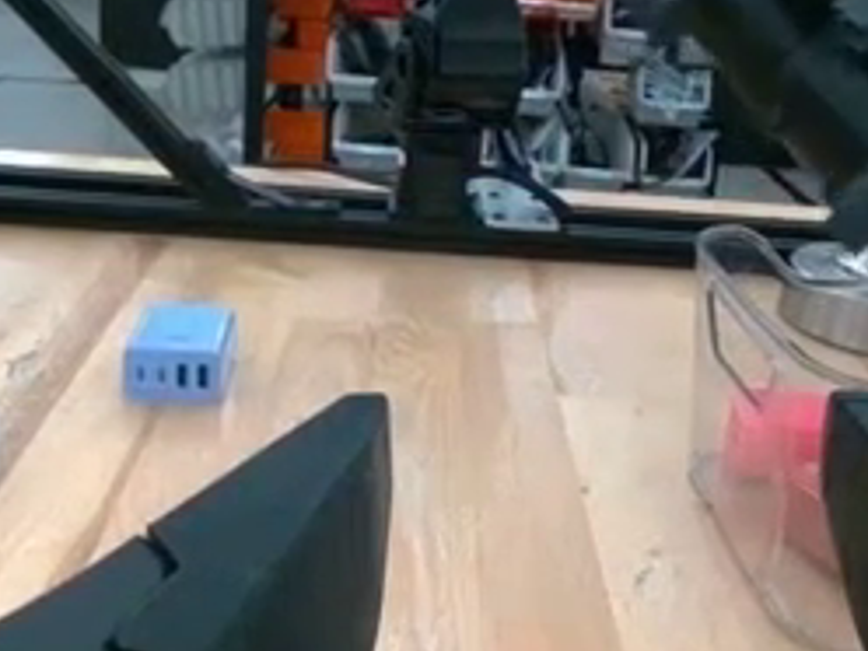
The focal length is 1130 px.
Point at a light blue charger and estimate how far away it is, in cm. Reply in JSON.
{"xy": [183, 348], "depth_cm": 51.5}
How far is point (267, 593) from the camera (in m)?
0.069
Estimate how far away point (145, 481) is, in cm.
45.5
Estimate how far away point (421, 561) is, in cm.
42.1
